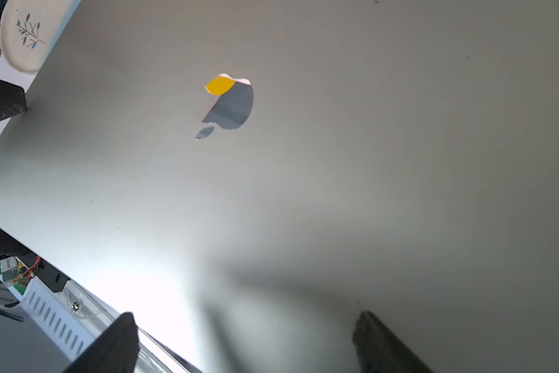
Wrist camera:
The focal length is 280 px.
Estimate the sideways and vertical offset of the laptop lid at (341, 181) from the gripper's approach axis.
right 40 millimeters, then up 30 millimeters
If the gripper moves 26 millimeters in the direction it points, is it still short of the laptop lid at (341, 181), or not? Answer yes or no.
yes
